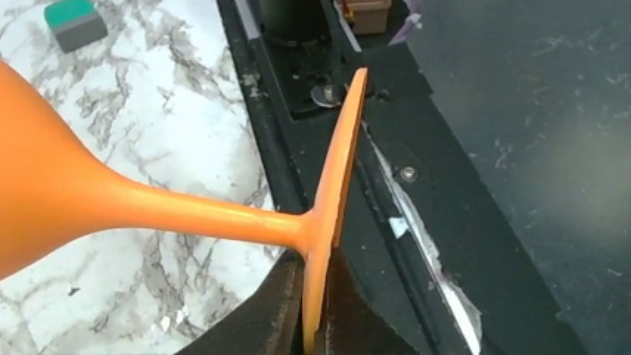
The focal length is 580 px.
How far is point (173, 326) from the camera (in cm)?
35.5
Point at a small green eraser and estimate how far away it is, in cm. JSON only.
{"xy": [74, 19], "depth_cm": 51.1}
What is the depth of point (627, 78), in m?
0.47
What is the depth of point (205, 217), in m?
0.12
